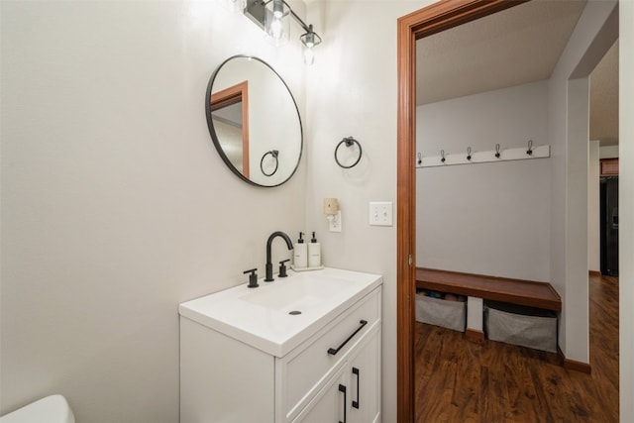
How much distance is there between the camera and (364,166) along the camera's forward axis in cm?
146

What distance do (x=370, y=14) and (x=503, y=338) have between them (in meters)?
2.83

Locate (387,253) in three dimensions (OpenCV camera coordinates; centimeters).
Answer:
(37, 22, 138)

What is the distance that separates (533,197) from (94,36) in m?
3.44

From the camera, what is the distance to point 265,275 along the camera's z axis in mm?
1330

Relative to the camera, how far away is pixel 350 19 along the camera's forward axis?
152 centimetres

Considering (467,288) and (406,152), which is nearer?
(406,152)

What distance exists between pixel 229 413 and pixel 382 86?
1.55 metres

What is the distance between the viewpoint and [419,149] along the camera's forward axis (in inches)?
131

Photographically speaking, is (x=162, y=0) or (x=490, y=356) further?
(x=490, y=356)

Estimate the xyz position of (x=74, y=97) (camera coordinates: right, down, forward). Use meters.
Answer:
(-0.69, -0.33, 0.76)

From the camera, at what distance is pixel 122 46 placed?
2.80ft

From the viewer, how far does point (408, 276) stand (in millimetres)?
1335

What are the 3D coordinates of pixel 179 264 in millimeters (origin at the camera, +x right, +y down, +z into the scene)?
(-524, 200, 1006)

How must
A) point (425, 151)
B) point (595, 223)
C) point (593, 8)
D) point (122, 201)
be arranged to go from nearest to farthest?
point (122, 201) < point (593, 8) < point (425, 151) < point (595, 223)

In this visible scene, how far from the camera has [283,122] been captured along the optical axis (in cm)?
150

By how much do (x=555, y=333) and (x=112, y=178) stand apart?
10.7 ft

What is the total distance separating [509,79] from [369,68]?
2088 millimetres

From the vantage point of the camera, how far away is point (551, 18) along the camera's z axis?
70.9 inches

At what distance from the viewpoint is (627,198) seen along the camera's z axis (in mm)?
870

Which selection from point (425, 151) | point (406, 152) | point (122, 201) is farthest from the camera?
point (425, 151)

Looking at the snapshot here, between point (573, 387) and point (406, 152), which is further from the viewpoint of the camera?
point (573, 387)

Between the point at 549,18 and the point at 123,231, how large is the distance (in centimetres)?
278
